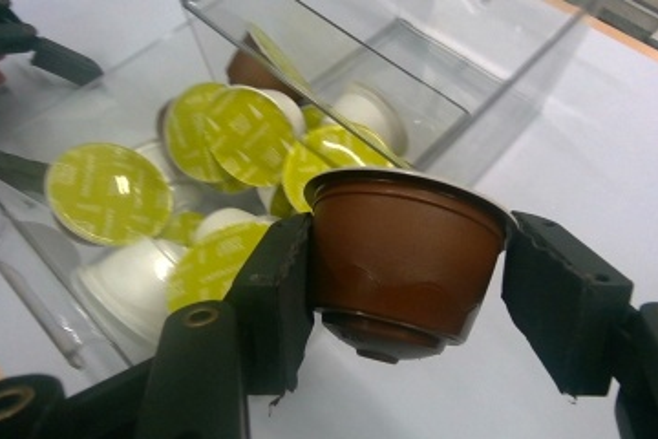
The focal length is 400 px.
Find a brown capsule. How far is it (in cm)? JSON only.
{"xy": [401, 266], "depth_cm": 7.7}
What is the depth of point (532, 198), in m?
0.283
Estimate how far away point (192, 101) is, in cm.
20.0
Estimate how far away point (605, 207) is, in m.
0.283
